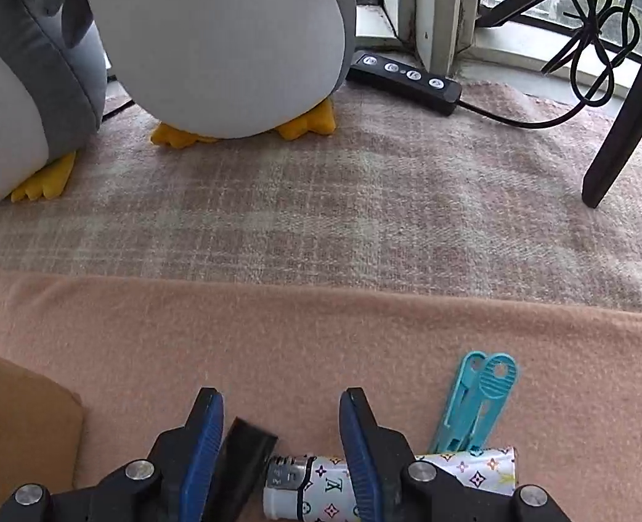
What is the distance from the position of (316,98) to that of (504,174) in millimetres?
101

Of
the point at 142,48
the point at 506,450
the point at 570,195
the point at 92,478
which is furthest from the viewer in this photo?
the point at 570,195

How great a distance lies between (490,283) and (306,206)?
0.088 metres

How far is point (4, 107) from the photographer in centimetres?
14.7

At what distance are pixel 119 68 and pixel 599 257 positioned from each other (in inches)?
10.03

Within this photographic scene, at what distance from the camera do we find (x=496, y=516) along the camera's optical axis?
0.061m

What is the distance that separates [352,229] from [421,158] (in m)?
0.055

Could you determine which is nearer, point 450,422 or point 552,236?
point 450,422

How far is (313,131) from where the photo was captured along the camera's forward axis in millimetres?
196

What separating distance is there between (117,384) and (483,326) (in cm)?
15.3

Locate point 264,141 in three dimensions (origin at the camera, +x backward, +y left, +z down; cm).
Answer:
(-19.7, 2.9, -6.5)

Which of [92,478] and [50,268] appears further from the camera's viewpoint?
[50,268]

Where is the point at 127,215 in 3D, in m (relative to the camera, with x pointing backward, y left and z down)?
(-0.183, 0.102, -0.026)

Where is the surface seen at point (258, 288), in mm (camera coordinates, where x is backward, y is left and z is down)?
(-154, 25, 11)

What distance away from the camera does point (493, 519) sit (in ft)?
0.198

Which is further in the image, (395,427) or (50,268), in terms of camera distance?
(50,268)

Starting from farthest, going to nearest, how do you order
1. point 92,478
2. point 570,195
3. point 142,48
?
point 570,195 → point 142,48 → point 92,478

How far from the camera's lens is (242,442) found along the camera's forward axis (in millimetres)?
113

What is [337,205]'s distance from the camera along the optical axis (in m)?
0.173

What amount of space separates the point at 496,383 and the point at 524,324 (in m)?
0.044

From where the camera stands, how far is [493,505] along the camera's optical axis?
0.211ft

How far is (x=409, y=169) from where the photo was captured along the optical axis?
180 millimetres

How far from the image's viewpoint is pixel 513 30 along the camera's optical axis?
209 mm
